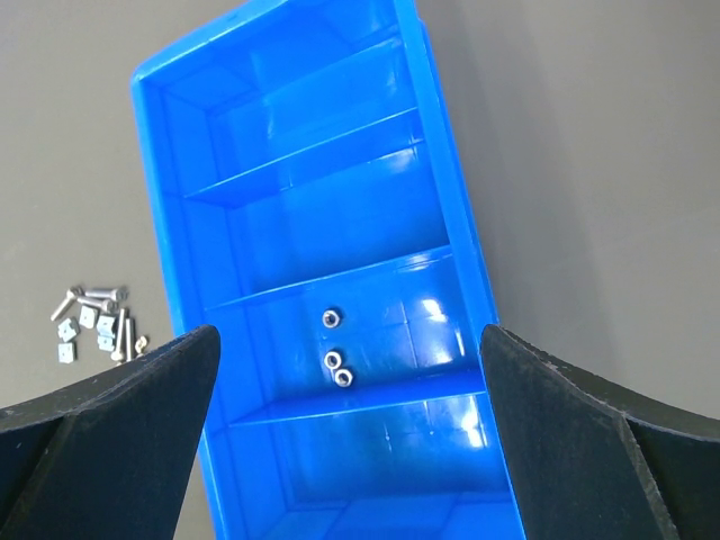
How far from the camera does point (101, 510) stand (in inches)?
3.24

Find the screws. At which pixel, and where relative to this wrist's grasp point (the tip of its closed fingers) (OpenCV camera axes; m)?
(100,303), offset (-0.248, 0.009, 0.276)

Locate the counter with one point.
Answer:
(585, 169)

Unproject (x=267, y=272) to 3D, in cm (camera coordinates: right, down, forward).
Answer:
(-7.5, -0.1, 35.5)

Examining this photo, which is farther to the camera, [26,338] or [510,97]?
[26,338]

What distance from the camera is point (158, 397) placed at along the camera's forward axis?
0.342 feet

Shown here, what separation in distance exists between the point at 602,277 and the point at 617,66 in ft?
0.424

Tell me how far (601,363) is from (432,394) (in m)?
0.108

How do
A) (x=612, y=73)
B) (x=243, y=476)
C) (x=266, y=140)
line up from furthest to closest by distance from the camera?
(x=266, y=140) > (x=243, y=476) > (x=612, y=73)

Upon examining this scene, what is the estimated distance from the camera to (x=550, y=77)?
280 mm

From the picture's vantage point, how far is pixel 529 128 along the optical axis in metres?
0.285

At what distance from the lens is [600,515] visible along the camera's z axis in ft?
0.250

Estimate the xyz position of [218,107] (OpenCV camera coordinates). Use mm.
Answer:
(-114, -135, 355)

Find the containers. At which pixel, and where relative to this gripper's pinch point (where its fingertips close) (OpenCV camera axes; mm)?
[315, 225], offset (-30, -57, 190)

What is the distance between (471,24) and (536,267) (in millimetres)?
171

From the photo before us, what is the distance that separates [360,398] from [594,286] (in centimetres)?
16.5

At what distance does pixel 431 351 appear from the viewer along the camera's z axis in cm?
30.7

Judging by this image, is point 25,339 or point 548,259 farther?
point 25,339

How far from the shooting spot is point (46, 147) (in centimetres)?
46.1

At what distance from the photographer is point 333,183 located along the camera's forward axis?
33.3 centimetres
